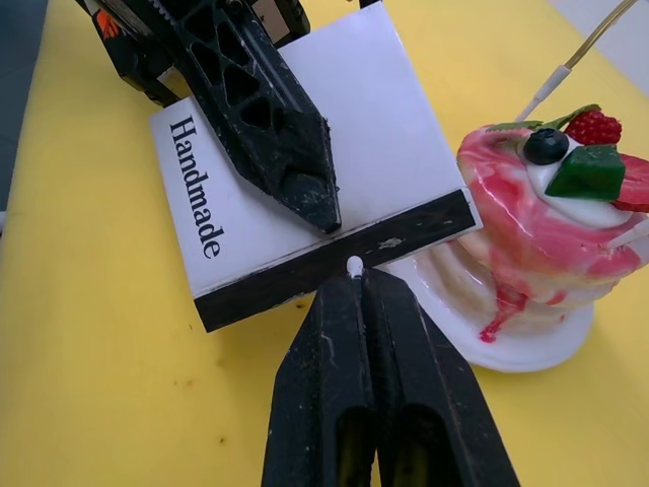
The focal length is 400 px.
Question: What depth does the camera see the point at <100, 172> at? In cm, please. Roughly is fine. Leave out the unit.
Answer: 19

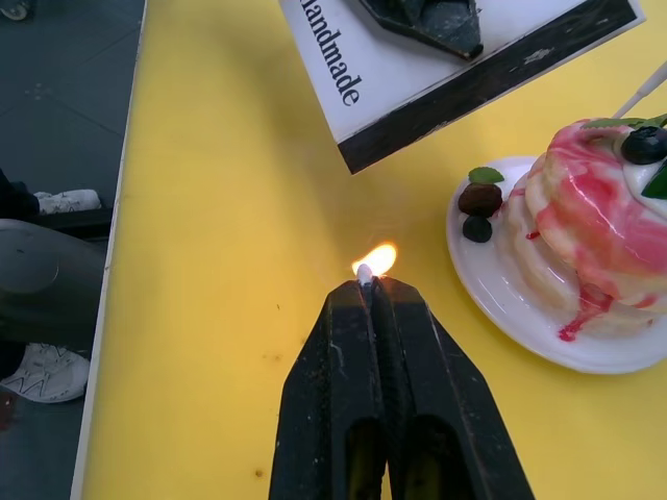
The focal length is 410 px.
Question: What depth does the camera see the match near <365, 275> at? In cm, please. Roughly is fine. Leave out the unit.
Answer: 10

